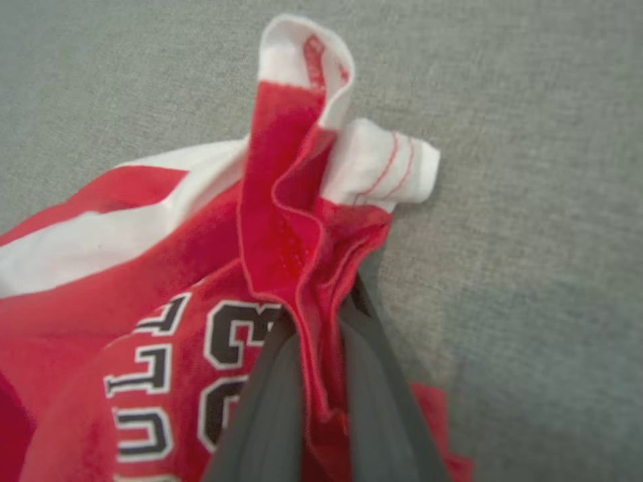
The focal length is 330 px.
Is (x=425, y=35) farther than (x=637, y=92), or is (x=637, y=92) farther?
(x=425, y=35)

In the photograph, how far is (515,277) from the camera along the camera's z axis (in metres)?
0.083

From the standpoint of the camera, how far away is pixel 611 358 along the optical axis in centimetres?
7.4

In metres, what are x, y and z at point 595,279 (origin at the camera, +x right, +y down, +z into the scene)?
(0.065, 0.009, 0.078)

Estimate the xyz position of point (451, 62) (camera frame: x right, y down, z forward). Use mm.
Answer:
(41, -56, 103)

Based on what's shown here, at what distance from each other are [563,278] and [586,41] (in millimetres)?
70

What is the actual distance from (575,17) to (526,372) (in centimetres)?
10.4

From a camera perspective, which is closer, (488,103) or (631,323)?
(631,323)

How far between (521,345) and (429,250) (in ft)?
0.102

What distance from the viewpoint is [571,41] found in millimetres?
94

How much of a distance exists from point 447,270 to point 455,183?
25mm

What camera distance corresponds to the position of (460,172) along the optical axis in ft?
0.307

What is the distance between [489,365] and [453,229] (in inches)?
1.38

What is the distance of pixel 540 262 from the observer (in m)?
0.082

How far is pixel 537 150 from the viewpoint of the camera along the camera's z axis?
0.088 meters

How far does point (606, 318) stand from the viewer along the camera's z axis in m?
0.076

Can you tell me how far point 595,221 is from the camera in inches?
3.17

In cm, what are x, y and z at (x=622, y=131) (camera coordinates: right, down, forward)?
(7.7, -2.8, 8.3)

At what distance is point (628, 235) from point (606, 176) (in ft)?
0.051

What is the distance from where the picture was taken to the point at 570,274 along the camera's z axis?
80 mm

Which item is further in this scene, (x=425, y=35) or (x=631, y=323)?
(x=425, y=35)
